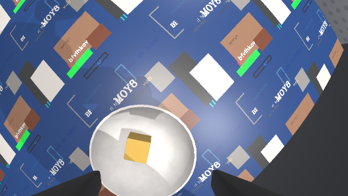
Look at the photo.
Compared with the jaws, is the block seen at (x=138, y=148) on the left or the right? left
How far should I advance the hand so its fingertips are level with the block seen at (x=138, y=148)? roughly 10.5 cm
